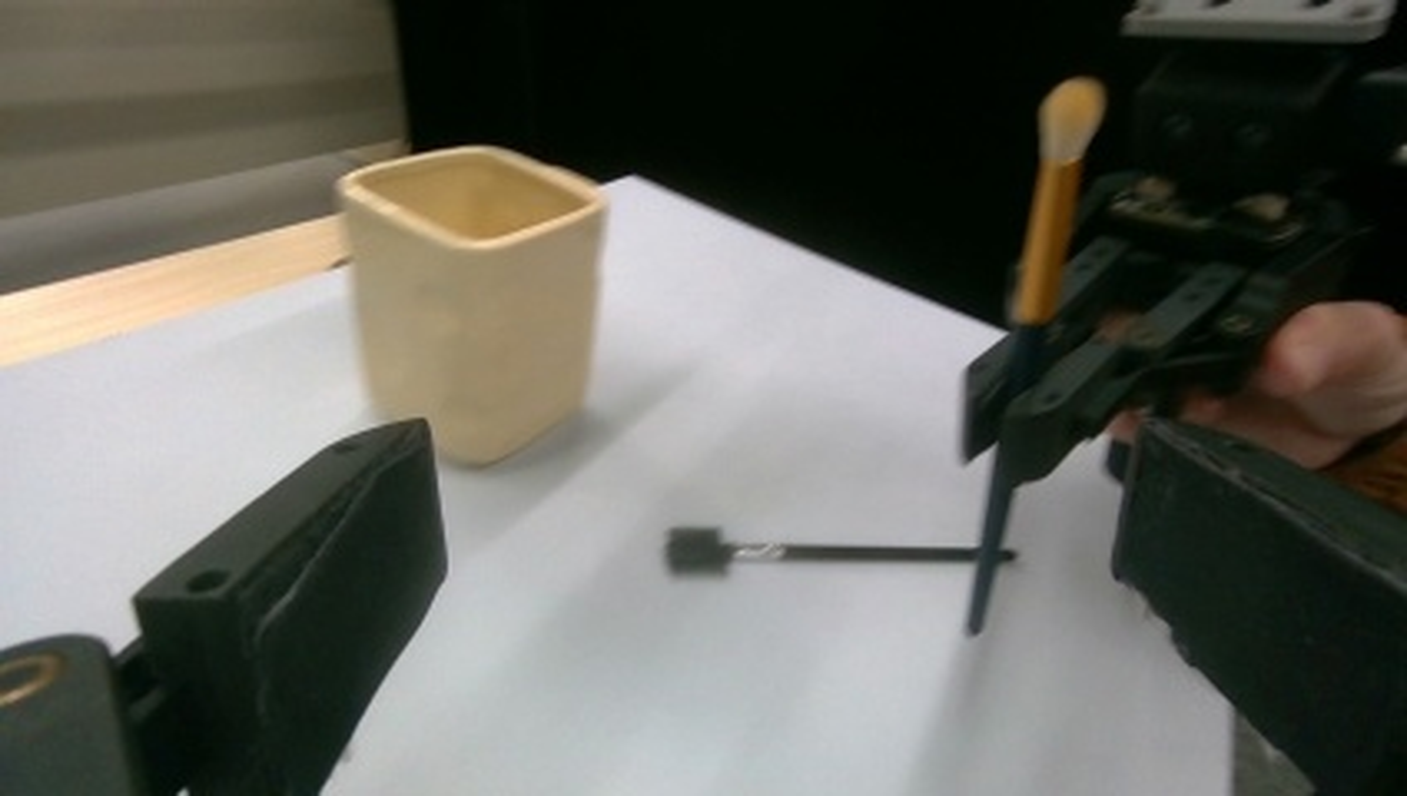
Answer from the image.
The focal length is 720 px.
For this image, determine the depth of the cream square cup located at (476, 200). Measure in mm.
About 331 mm

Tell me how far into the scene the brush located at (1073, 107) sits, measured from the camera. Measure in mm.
About 134 mm

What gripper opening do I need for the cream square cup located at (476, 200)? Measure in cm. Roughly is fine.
About 10 cm

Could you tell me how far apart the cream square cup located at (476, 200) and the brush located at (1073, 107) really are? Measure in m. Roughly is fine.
About 0.27 m

